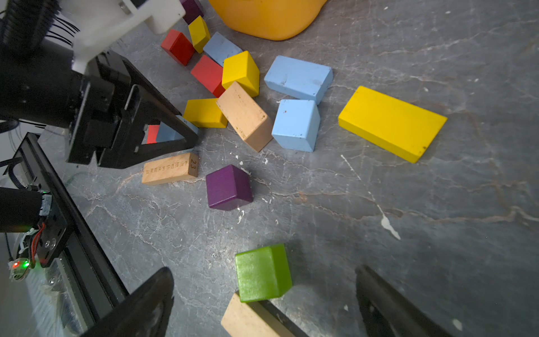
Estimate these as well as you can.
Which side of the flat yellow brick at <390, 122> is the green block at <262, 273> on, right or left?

left

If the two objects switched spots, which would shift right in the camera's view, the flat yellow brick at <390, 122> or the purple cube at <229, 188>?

the purple cube

